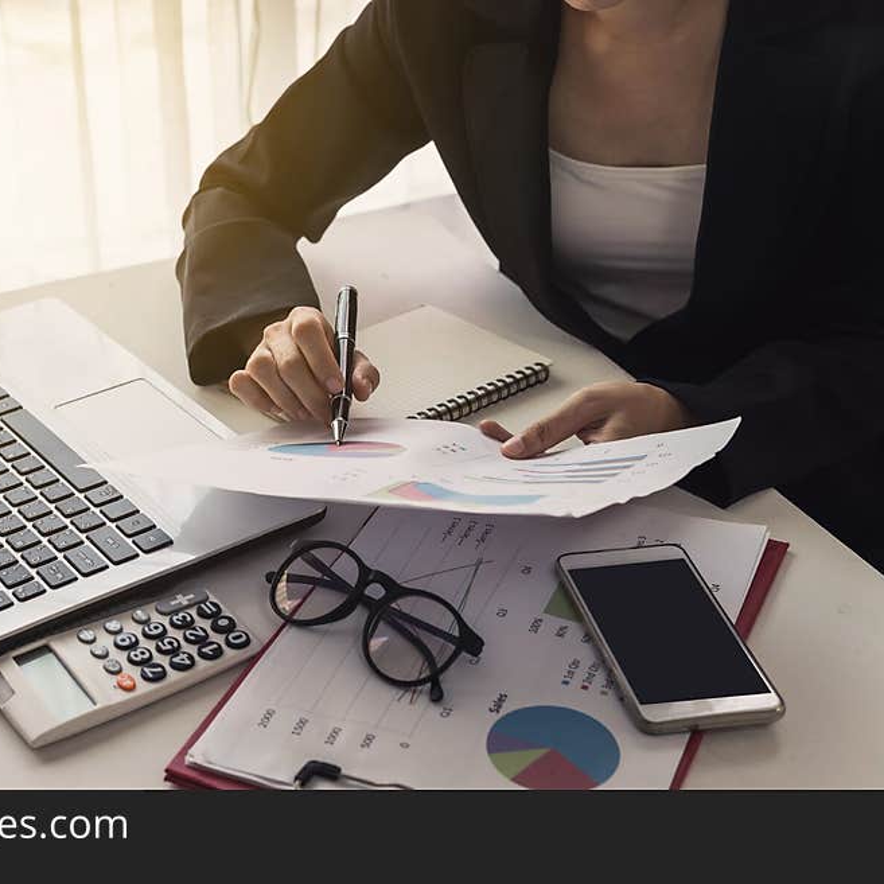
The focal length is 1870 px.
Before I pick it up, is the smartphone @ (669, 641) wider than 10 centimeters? No
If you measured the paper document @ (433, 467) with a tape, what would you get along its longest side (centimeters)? 28.5 centimeters
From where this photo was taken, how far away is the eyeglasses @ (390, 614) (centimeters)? 87.1 centimeters
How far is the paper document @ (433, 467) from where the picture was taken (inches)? 36.2 inches
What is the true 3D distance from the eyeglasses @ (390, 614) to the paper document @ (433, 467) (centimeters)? 8.6 centimeters
